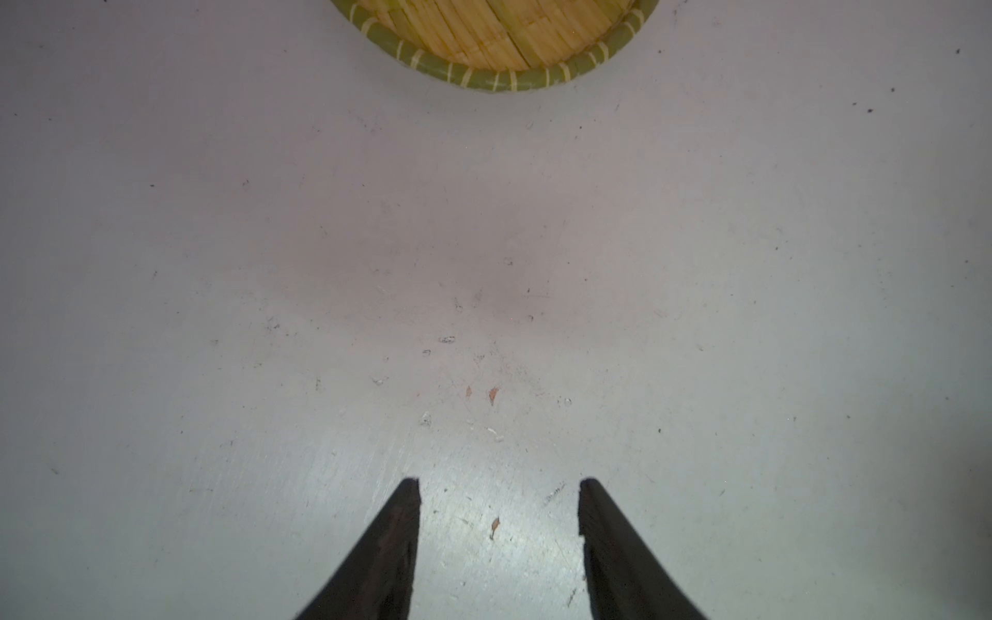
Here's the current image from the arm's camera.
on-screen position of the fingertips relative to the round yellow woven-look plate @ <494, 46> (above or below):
below
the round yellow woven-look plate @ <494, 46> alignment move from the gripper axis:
left 0.002 m; up 0.115 m
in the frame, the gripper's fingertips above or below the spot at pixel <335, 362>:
below
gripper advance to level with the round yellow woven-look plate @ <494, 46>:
0.127 m
